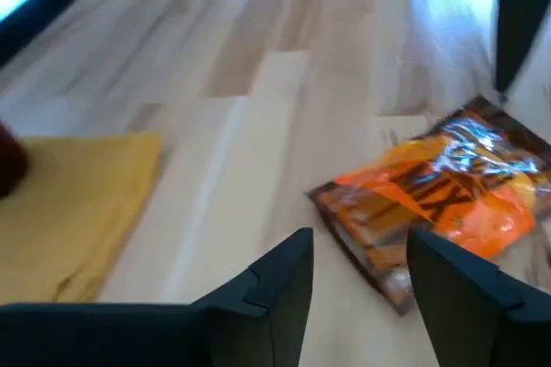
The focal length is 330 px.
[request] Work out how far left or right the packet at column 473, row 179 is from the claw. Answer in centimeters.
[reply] Close to 6.2 centimeters to the right.
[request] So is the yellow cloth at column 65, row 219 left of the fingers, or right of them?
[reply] The answer is left.
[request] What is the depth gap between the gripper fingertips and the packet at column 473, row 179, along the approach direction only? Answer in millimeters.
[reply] The packet at column 473, row 179: 51 millimeters.
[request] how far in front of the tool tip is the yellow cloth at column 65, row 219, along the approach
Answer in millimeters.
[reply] Roughly 73 millimeters ahead of the tips.
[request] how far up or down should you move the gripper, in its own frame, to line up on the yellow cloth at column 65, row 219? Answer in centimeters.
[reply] You'd move 2.6 centimeters down.
